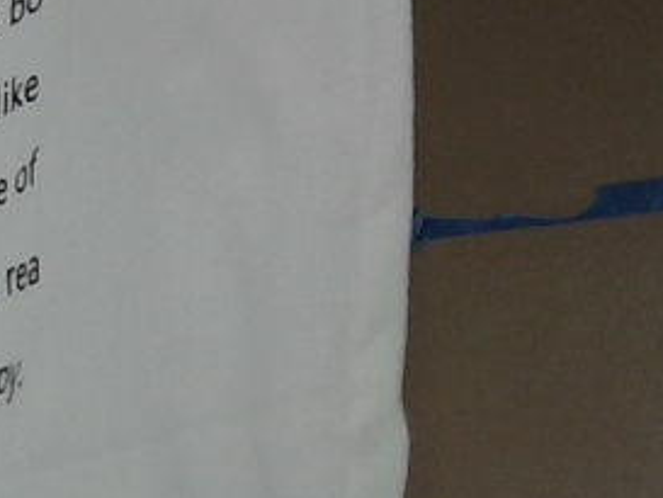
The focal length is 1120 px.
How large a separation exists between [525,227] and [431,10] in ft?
0.228

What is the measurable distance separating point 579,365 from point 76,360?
0.158 m

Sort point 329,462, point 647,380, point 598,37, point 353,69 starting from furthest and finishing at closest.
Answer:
point 647,380 → point 598,37 → point 353,69 → point 329,462

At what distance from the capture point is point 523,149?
0.332 meters

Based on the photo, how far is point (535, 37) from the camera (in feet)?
1.059

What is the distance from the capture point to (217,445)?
0.224m

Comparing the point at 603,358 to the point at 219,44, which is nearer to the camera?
the point at 219,44

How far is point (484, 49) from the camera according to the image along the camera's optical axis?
0.326 meters

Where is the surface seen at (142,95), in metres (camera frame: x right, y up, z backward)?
(-0.044, 0.036, -0.257)

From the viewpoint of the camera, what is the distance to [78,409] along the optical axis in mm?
260

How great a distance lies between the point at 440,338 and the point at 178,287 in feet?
0.430

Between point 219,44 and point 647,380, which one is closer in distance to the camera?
point 219,44

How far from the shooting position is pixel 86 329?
262mm

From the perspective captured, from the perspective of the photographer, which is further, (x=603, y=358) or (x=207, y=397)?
(x=603, y=358)

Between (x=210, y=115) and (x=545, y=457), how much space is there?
6.84 inches

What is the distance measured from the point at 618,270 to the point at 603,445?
0.181ft

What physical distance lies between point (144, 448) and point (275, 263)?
2.00 inches

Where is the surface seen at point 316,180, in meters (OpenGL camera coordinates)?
(-0.003, 0.014, -0.228)

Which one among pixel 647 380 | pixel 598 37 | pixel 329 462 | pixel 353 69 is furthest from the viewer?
pixel 647 380

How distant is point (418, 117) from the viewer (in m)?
0.334

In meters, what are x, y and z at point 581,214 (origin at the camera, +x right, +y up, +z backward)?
(0.072, 0.010, -0.335)

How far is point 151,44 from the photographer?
10.14 inches

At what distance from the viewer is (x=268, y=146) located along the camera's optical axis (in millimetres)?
233
